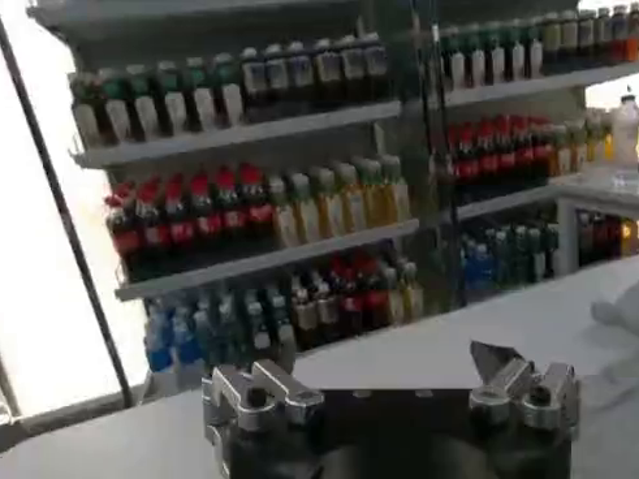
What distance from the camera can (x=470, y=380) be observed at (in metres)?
0.425

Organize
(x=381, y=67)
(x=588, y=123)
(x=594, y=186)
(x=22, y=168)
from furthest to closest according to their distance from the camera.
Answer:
(x=22, y=168) → (x=588, y=123) → (x=381, y=67) → (x=594, y=186)

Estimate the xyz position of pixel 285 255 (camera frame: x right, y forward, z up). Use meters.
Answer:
(-0.094, 1.257, -0.047)

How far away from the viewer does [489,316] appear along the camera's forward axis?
0.536 m

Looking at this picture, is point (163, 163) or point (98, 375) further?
point (98, 375)

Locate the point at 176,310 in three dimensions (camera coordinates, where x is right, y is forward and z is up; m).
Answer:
(-0.444, 1.386, -0.222)

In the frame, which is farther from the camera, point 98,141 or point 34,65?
point 34,65

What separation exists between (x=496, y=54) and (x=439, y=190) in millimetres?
506

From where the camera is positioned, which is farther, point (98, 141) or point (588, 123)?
point (588, 123)

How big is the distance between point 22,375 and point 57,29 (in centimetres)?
136.1

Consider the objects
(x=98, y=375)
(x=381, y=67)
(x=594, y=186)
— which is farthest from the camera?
(x=98, y=375)

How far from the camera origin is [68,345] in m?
1.828

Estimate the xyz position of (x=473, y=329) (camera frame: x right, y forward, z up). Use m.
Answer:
(0.191, 0.517, -0.112)

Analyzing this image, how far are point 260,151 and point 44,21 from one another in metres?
0.664

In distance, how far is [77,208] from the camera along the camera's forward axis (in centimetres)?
165.4

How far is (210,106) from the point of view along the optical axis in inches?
46.63

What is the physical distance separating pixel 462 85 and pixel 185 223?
3.079ft

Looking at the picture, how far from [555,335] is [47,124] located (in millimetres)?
1759

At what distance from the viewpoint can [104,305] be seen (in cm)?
175.9

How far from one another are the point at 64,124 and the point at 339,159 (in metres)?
0.979

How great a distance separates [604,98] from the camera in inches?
69.79

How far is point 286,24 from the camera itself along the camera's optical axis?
1441 mm

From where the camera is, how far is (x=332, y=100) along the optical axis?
4.205 ft
